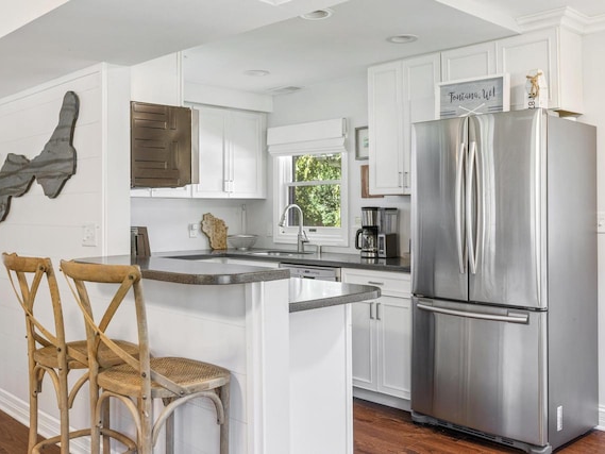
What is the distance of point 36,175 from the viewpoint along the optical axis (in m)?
3.64

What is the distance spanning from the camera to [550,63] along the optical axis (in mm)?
3566

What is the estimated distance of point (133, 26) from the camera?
2592 mm

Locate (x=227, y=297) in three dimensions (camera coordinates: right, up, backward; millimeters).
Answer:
(-272, -253, -2274)

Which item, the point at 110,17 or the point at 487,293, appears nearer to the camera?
the point at 110,17

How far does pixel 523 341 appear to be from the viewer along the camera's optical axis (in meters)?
3.27

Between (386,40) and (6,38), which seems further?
(386,40)

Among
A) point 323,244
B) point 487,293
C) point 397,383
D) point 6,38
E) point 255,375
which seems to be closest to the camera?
point 255,375

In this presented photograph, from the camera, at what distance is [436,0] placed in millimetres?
3109

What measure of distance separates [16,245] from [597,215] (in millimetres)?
3488

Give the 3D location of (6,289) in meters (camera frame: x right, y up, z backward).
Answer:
(-1.85, -0.39, -3.93)

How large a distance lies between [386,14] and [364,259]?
170 centimetres

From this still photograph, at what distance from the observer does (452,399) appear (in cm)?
353

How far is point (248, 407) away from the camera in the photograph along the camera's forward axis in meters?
2.20

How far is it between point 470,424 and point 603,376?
34.2 inches

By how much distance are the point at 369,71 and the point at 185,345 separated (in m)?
2.69

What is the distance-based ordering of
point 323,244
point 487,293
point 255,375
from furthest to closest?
1. point 323,244
2. point 487,293
3. point 255,375

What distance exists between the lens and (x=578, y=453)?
3332 millimetres

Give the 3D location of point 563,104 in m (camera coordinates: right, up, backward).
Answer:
(1.45, 0.68, -3.57)

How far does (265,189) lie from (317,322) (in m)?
3.41

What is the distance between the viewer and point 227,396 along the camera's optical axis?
7.22ft

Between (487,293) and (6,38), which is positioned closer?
(6,38)

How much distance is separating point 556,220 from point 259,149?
3.04 m
